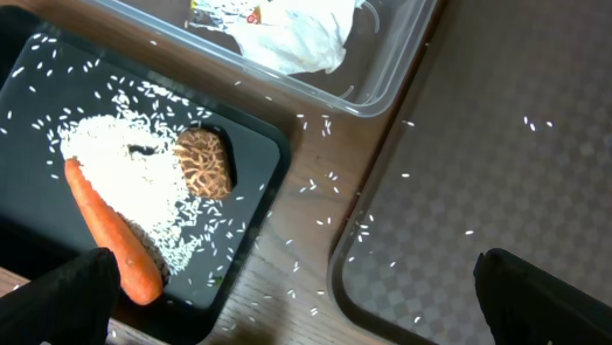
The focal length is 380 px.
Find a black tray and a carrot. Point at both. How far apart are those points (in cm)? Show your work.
Black tray: at (0, 209), depth ≈ 32.9 cm
Carrot: at (115, 237), depth ≈ 31.0 cm
Difference across the image ≈ 11.2 cm
Depth difference = 32.9 - 31.0 = 1.9 cm
Total distance = sqrt(difference across the image^2 + depth difference^2) = sqrt(11.2^2 + 1.9^2) = 11.4 cm
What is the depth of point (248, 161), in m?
0.337
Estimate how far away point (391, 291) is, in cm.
33.6
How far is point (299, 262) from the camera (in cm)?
33.7
